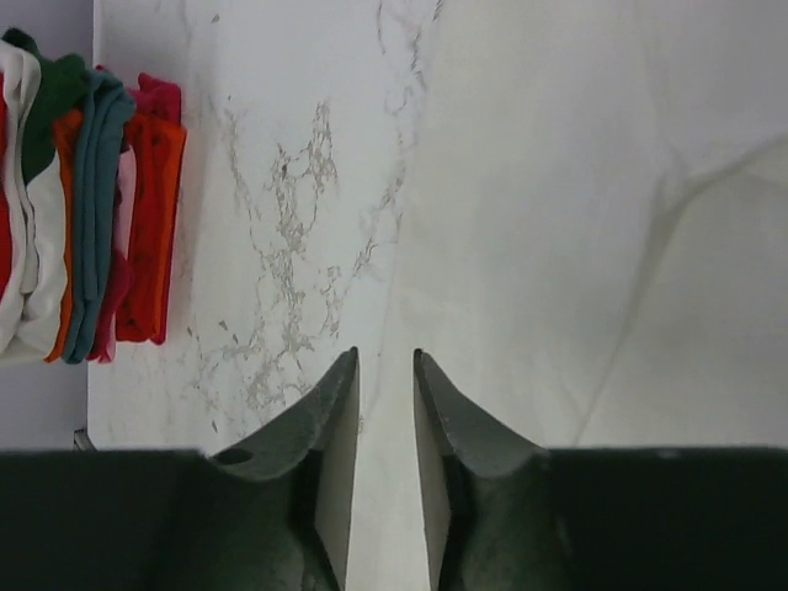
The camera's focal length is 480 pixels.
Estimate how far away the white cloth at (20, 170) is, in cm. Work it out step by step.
True size ≈ 18.4 cm
Opposite edges: (20, 49), (20, 320)
Size in the image = 320 - 49 = 271 px
Distance from the camera = focal length × true size / size in the image = 480 × 18.4 / 271 = 32.6 cm
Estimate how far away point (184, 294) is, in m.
0.422
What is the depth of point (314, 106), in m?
0.283
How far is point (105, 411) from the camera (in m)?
0.612
